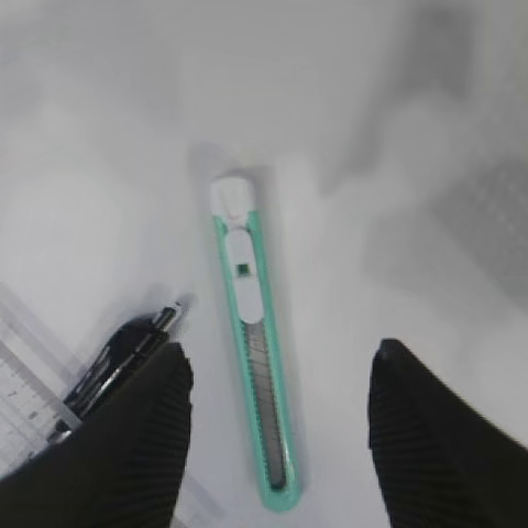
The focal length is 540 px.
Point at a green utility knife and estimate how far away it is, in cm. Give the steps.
Pixel: (238, 224)
Endpoints: (236, 345), (277, 338)
Span in pixels = √((277 - 236)² + (345 - 338)²) = 42 px
Actual span ≈ 1.5 cm
Distance = focal length · actual span / span in pixels = 540 · 1.5 / 42 = 19.3 cm
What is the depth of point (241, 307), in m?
0.18
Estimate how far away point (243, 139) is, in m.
0.18
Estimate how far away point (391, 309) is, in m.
0.20
